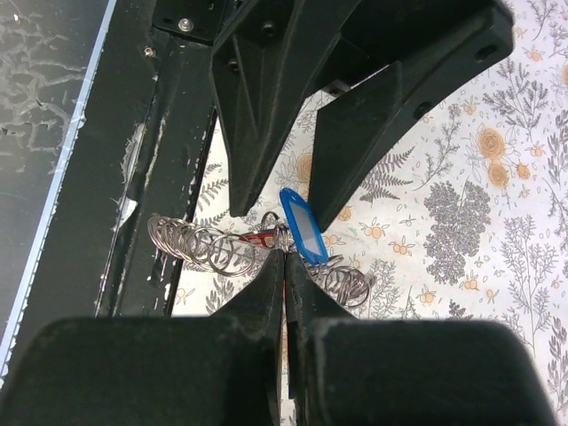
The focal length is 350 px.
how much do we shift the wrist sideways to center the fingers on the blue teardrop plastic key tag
1.0 cm to the right
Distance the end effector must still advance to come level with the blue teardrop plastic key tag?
1.6 cm
